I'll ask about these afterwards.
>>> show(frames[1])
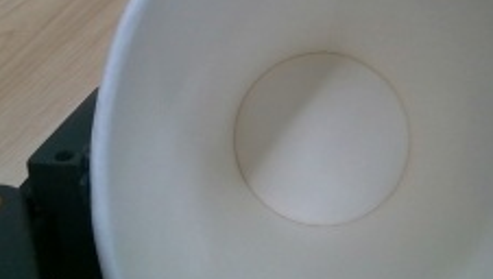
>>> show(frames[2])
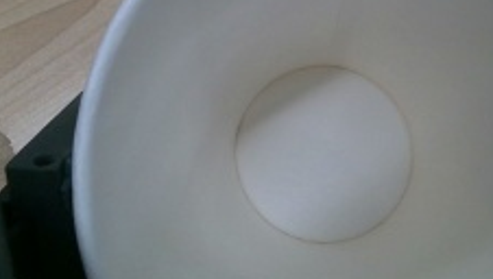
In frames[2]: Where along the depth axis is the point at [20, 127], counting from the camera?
I'd say 15.1 cm.

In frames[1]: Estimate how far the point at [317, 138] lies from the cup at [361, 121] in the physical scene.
It's about 1.3 cm.

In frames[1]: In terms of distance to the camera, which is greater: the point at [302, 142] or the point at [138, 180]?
The point at [302, 142] lies farther out.

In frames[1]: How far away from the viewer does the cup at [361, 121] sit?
I'd estimate 12.9 cm.

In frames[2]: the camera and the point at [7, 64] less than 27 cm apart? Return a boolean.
true

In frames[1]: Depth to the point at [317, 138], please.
Maybe 13.3 cm.

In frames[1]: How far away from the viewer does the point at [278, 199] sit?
The camera is 13.2 cm from the point at [278, 199].

